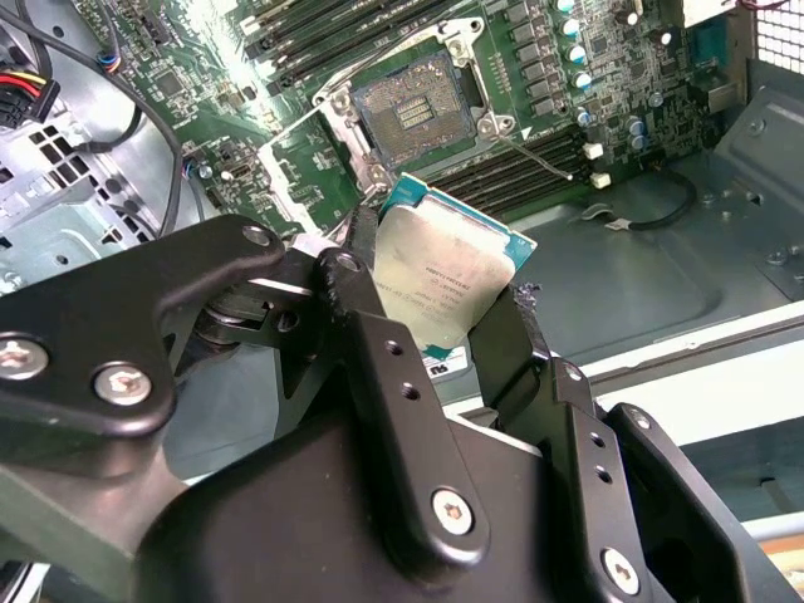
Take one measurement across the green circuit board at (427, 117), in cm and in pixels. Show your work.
True size ~ 31.8 cm
Opposite edges: (165, 117), (705, 117)
Size in pixels = 705 - 165 = 540 px
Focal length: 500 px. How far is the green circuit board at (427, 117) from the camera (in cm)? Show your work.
Depth = focal length * true size / size in pixels = 500 * 31.8 / 540 = 29.4 cm
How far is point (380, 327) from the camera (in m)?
0.09
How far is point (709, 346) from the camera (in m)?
0.19
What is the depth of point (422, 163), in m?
0.31
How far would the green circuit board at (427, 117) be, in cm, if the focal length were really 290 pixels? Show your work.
Depth = focal length * true size / size in pixels = 290 * 31.8 / 540 = 17.1 cm
